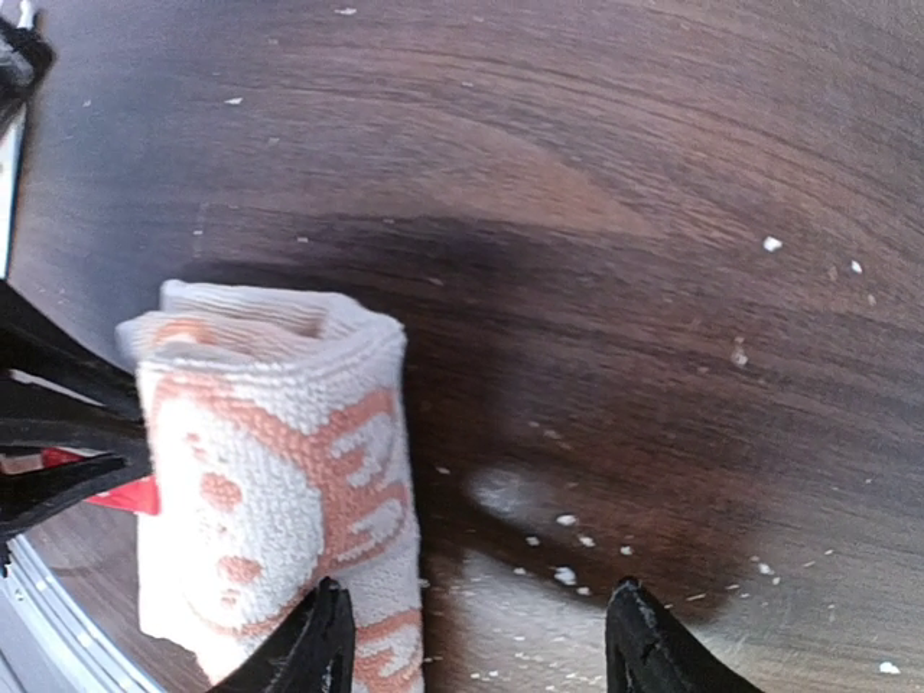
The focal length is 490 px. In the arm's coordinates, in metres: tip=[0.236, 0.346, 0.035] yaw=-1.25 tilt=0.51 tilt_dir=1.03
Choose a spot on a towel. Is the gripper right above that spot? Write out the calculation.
Towel: pixel (270, 386)
Where the gripper would land: (510, 558)
Error right in the image: about -0.025 m
Error up in the image: about 0.049 m
Image right, in the arm's axes = (cos(yaw), sin(yaw)) = (cos(-1.25), sin(-1.25)) = (0.315, -0.949)
Image up, in the arm's axes = (-sin(yaw), cos(yaw)) = (0.949, 0.315)
Move = error right * image right + error up * image up = -0.025 * (0.315, -0.949) + 0.049 * (0.949, 0.315) = (0.039, 0.039) m
Target = tip + move = (0.236, 0.346) + (0.039, 0.039) = (0.275, 0.385) m
Length of the move = sqrt(0.039^2 + 0.039^2) = 0.055 m
Lined up (within 0.02 m)? 0.055 >= 0.02, so no
